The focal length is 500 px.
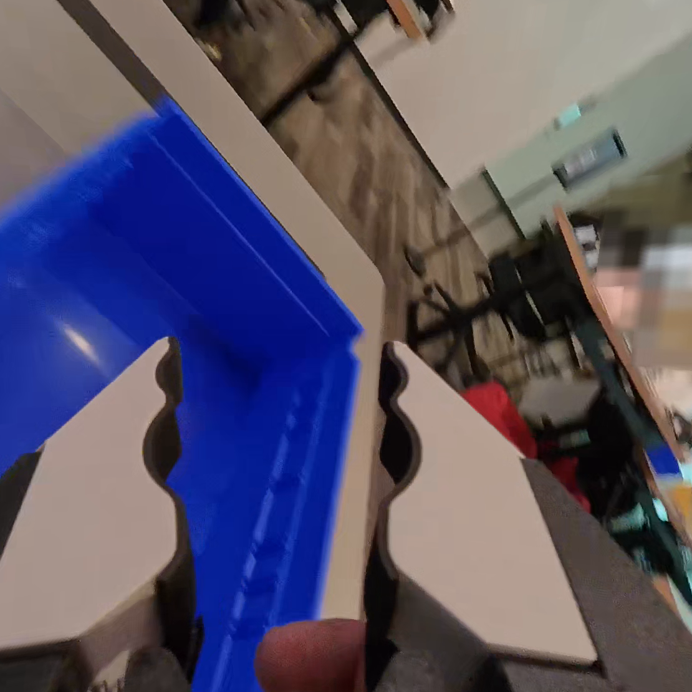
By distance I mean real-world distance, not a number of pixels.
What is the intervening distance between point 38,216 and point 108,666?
21.7 cm

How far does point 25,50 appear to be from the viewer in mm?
377

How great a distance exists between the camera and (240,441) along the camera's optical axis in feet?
1.243

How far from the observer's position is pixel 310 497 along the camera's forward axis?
11.56 inches

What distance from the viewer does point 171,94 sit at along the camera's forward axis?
0.523m

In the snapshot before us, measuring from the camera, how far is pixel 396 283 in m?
3.012

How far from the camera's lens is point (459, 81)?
14.629 ft

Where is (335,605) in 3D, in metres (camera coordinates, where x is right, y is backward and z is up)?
(-0.011, -0.394, -0.214)

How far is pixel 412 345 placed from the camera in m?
2.710

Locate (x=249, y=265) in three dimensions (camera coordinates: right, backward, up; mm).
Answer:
(-77, -380, 58)

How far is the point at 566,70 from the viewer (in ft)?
14.434

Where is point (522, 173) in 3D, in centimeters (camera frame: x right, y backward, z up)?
(164.1, -539.0, 163.6)

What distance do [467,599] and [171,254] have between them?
36.0cm

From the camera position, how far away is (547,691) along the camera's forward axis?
5.8 cm
